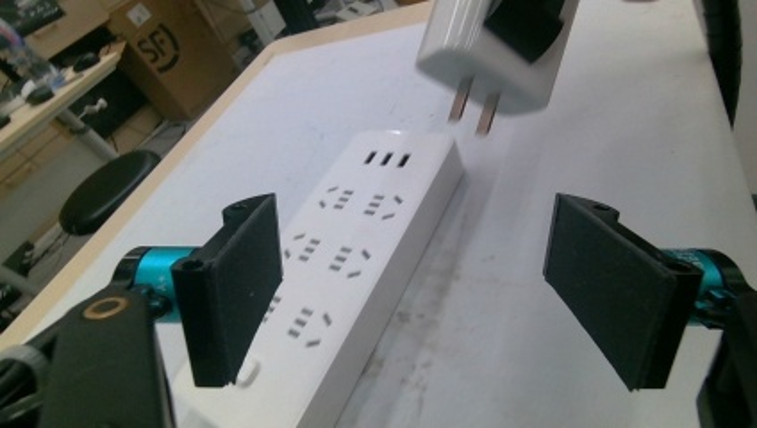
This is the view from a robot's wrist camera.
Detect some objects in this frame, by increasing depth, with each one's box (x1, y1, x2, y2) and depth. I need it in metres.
- white power strip: [173, 132, 462, 428]; 0.225 m
- black round stool: [59, 150, 161, 235]; 1.095 m
- brown cardboard box: [109, 0, 237, 119]; 2.381 m

